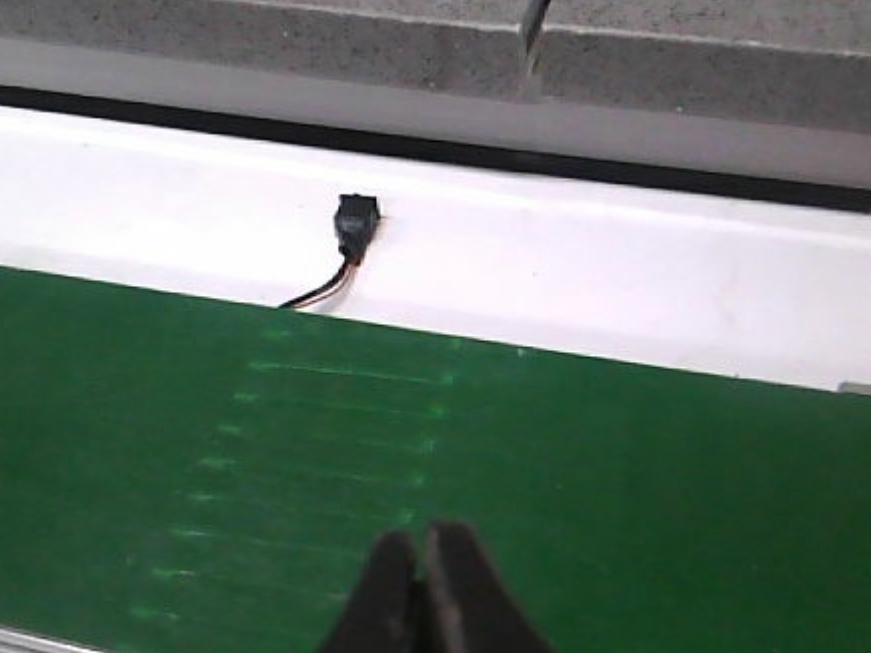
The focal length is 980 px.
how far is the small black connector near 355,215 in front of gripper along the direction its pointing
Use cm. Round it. 40 centimetres.
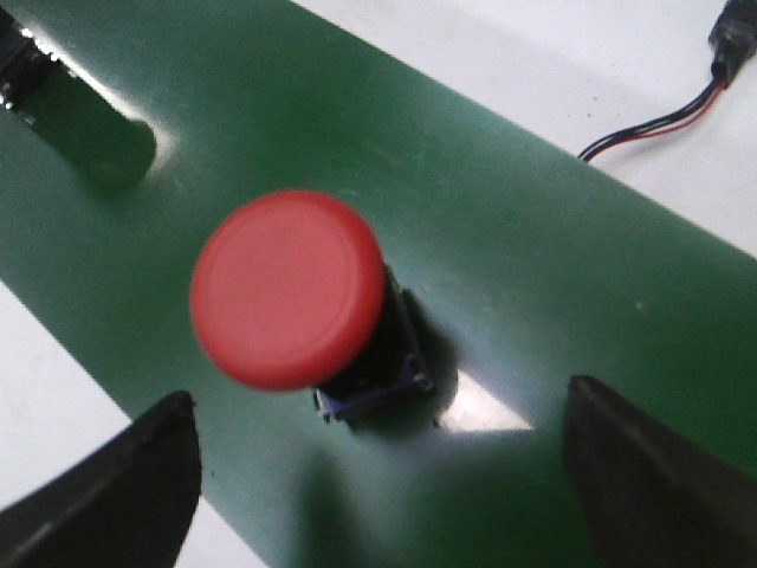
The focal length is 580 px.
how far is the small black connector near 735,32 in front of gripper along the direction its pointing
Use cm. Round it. 17 centimetres.
